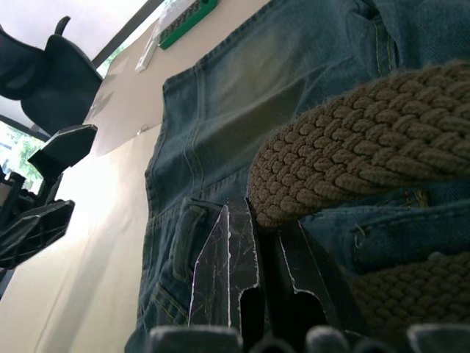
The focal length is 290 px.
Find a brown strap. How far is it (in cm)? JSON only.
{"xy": [395, 132], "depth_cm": 5.6}
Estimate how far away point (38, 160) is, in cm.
23.1
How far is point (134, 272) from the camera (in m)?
0.290
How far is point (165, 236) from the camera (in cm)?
26.1
